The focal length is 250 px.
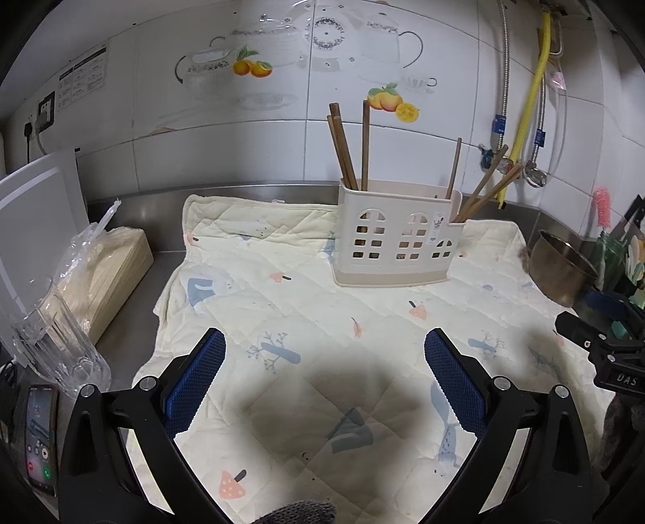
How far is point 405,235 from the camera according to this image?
0.319 m

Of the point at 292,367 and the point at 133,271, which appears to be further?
the point at 133,271

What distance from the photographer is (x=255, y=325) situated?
28.3 cm

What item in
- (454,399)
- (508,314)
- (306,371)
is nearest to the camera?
(454,399)

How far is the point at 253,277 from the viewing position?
355 millimetres

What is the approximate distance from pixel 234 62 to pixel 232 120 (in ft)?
0.349

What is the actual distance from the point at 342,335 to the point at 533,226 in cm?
63.3

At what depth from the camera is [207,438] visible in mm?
158

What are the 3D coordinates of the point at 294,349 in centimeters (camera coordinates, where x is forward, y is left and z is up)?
(25.9, 3.3, -9.7)

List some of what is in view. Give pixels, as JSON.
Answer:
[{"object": "clear glass jug", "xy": [53, 343]}]

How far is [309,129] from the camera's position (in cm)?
37.3

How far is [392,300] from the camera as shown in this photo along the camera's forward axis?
0.337 meters

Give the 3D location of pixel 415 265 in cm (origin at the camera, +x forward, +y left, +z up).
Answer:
(35.1, -13.4, -0.7)

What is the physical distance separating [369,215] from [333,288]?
0.381ft

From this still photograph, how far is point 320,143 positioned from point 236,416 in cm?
40.3

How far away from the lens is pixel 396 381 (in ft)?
0.749

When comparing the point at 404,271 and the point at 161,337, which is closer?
the point at 161,337

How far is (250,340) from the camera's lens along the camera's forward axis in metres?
0.262
